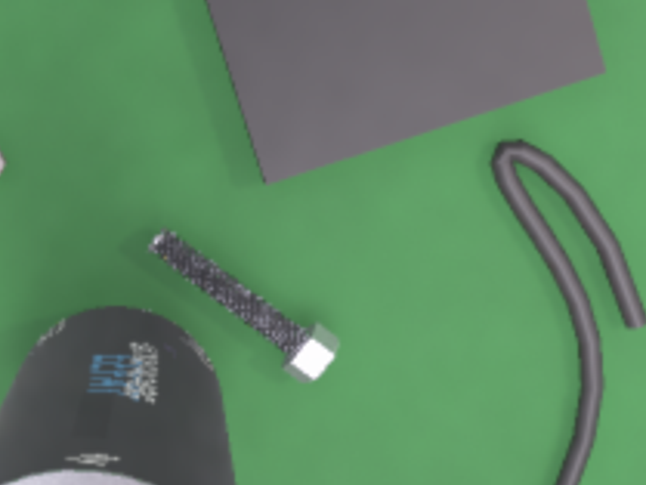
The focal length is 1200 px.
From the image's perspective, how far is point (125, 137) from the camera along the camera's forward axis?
0.963ft

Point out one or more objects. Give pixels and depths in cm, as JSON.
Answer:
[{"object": "bolt", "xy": [251, 310], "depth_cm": 29.5}]

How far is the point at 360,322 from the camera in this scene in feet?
1.008

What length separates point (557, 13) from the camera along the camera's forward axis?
0.294 meters

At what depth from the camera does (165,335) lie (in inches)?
10.90
